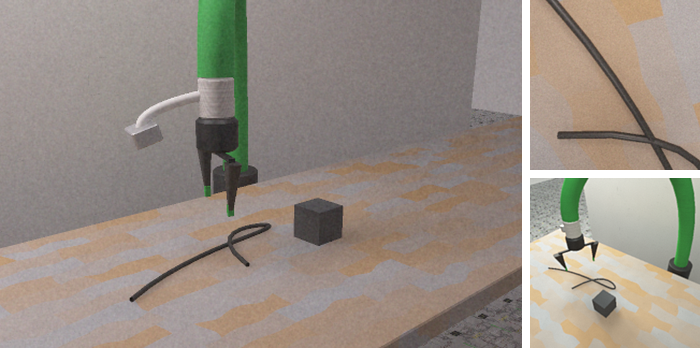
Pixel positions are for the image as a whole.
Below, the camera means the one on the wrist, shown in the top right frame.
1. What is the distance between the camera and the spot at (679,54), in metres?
Roughly 0.165 metres.
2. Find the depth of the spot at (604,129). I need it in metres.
Its depth is about 0.199 metres.
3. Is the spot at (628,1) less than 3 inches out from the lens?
No.
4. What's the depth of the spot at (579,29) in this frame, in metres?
It's 0.162 metres away.
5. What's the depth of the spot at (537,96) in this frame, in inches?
That's 7.6 inches.
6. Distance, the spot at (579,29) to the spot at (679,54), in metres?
The distance is about 0.077 metres.
